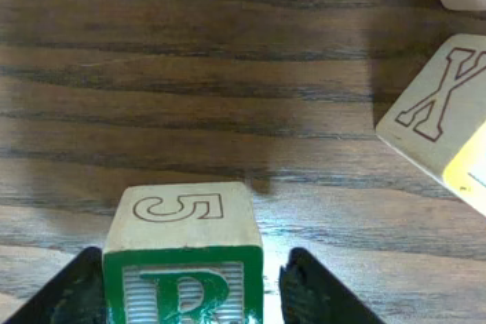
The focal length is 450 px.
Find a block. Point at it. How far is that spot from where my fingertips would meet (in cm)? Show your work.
Where the fingertips would meet: pixel (185, 273), depth ≈ 9.5 cm
Block: pixel (182, 259), depth ≈ 8.2 cm
Ahead = object depth − fingertip depth = 8.2 − 9.5 = -1.3 cm
Right of the fingertips ≈ -0.1 cm
Down from the fingertips ≈ -0.7 cm
Distance = √(ahead² + right² + down²) = √((-1.3)² + (-0.1)² + (-0.7)²) = 1.5 cm
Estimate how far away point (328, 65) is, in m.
0.104
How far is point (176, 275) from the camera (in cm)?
8.3
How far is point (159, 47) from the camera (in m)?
0.103
